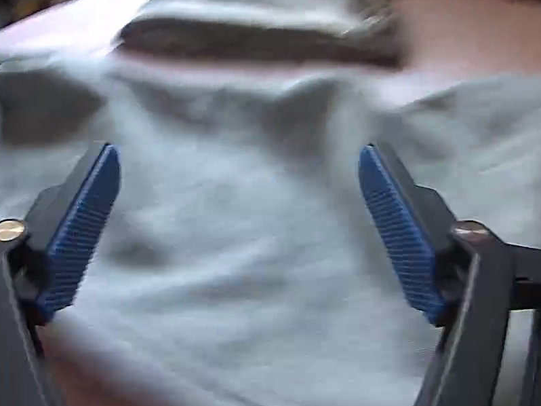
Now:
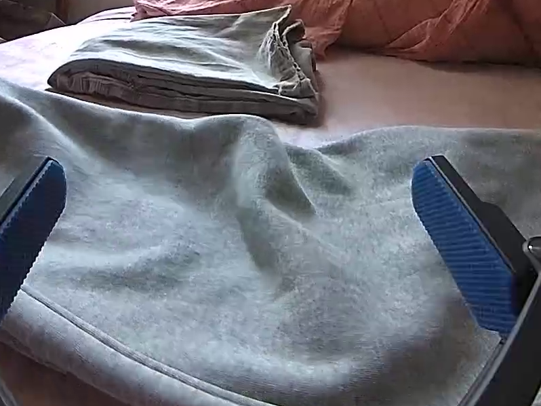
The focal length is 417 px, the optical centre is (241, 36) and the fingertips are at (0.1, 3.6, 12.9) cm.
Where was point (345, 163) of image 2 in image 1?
[441, 121]
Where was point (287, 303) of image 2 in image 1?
[396, 305]
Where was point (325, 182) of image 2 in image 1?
[423, 146]
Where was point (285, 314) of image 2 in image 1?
[395, 319]
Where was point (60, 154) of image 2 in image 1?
[126, 127]
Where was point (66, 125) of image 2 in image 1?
[132, 96]
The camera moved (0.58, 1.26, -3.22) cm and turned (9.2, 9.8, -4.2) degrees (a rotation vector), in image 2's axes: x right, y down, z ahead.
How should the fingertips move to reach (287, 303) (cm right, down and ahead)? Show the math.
Match in image 1: (396, 305)
Lens distortion: too large to triangulate
Estimated depth ≈ 15.4 cm
Right of the camera ≈ 2.0 cm
Down from the camera ≈ 11.6 cm
Offset = (right, down, depth) - fingertips = (2.0, 11.6, 15.4) - (0.1, 3.6, 12.9) = (1.9, 8.0, 2.5) cm
If I closed now, would that point be between the fingertips? no
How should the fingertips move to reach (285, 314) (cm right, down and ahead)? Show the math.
Match in image 1: (395, 319)
Lens distortion: too large to triangulate
Estimated depth ≈ 14.8 cm
Right of the camera ≈ 1.8 cm
Down from the camera ≈ 11.8 cm
Offset = (right, down, depth) - fingertips = (1.8, 11.8, 14.8) - (0.1, 3.6, 12.9) = (1.7, 8.2, 1.9) cm
If I closed now, would that point be between the fingertips? no
